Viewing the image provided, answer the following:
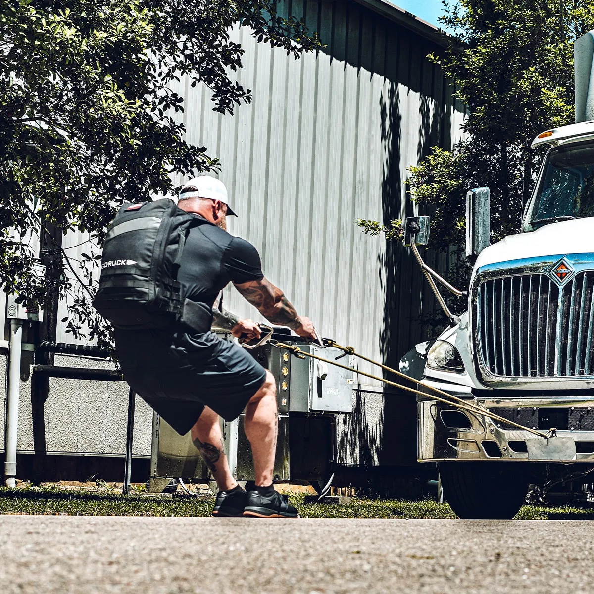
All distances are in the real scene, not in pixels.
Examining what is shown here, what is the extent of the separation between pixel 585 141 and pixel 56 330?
703 cm

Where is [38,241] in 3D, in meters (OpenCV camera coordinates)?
(-3.14, -0.68, 12.12)

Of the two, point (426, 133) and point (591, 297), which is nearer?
point (591, 297)

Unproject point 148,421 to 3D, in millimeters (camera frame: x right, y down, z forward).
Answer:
(-1944, 1639, 13086)

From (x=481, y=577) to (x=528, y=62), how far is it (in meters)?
12.9

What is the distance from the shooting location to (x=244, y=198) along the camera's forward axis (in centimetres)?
1478

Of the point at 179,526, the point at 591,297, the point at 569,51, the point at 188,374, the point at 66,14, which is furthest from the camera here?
the point at 569,51

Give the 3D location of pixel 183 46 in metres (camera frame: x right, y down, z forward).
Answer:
(-1.13, -2.49, 9.91)

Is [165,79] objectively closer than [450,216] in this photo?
Yes

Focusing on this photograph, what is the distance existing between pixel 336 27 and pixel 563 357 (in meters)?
11.0

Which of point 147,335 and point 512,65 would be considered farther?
point 512,65

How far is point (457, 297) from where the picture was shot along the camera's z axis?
15711 mm

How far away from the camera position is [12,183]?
27.2 ft

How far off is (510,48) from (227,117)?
4.34 metres

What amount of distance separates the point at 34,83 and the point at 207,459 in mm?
3766

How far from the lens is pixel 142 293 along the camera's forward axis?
4.88m

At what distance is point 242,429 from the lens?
10680mm

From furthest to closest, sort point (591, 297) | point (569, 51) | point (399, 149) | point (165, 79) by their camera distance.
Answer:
point (399, 149), point (569, 51), point (165, 79), point (591, 297)

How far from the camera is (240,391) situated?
515 cm

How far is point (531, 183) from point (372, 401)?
15.7 ft

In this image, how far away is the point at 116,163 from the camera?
9016mm

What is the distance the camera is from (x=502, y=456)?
6.75 meters

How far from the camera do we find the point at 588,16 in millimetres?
14250
